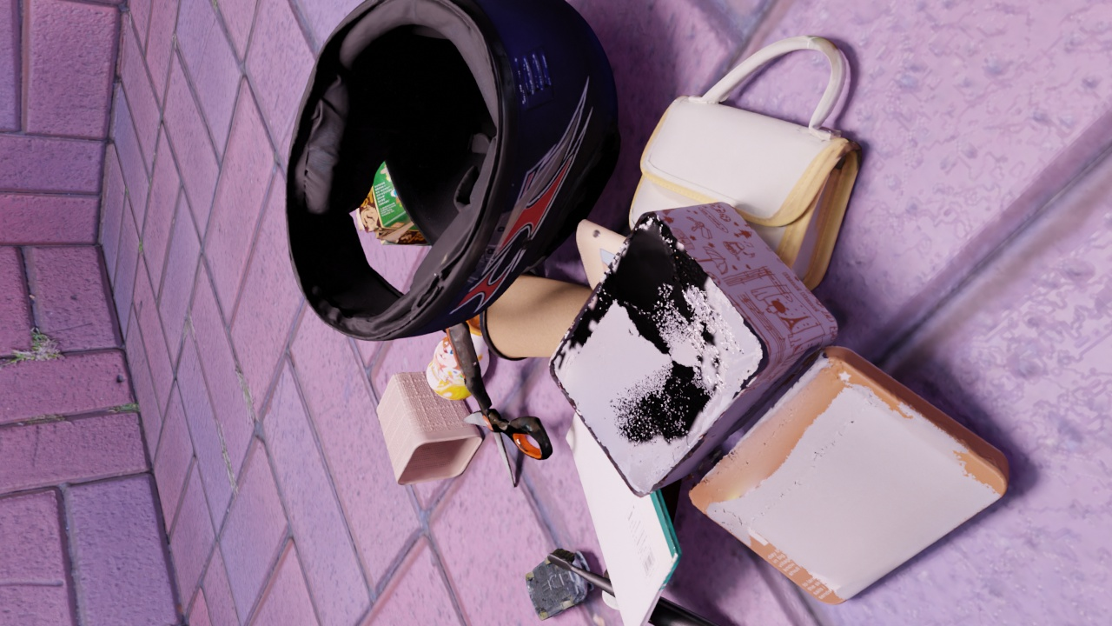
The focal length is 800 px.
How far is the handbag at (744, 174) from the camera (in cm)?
58.8
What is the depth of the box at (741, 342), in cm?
53.4
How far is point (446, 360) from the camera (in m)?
0.880
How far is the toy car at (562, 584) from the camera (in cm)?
82.1
